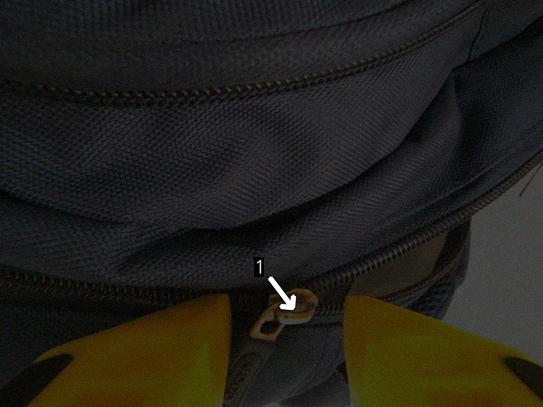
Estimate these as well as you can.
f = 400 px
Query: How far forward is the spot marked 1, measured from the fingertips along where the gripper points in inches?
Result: roughly 0.2 inches
